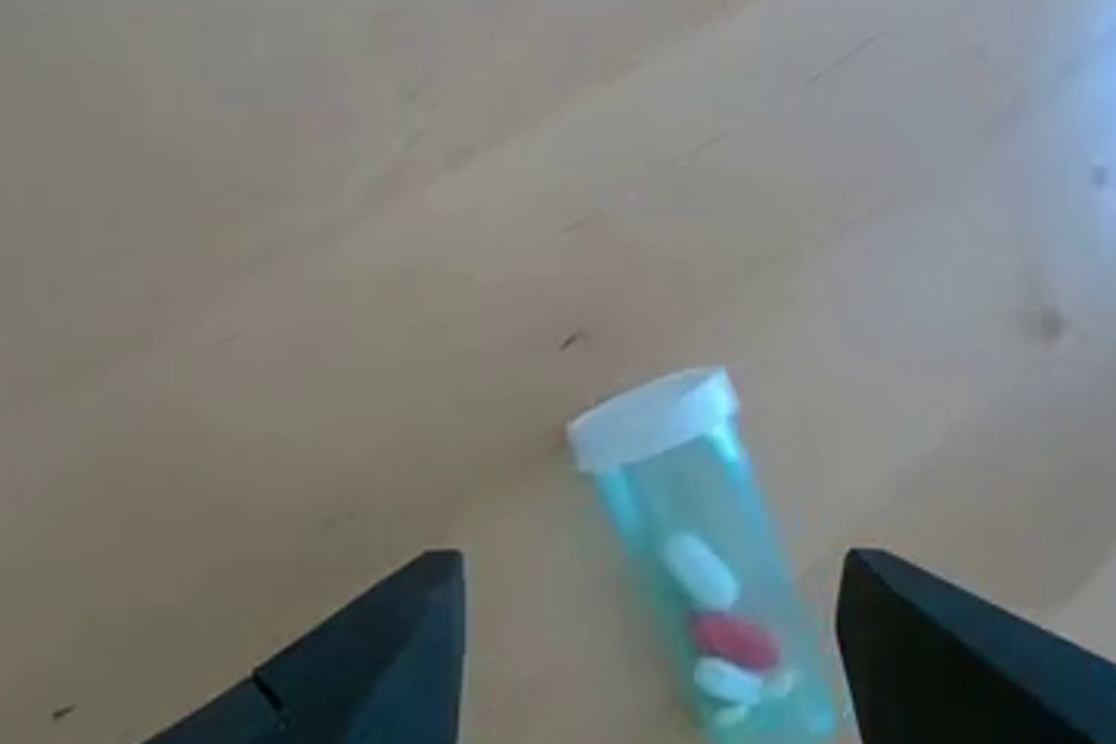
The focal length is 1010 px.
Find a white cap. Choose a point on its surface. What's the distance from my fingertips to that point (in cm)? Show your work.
Where the fingertips would meet: at (647, 603), depth: about 11.0 cm
White cap: at (664, 413), depth: about 16.0 cm
Forward = object depth - fingertip depth = 16.0 - 11.0 = 5.0 cm
Right of the fingertips: about 0.7 cm
Down from the fingertips: about -2.1 cm
Distance = sqrt(forward^2 + right^2 + down^2) = sqrt(5.0^2 + 0.7^2 + (-2.1)^2) = 5.5 cm
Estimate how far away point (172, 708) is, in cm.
14.3
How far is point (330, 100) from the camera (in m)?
0.157
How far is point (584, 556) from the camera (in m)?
0.170
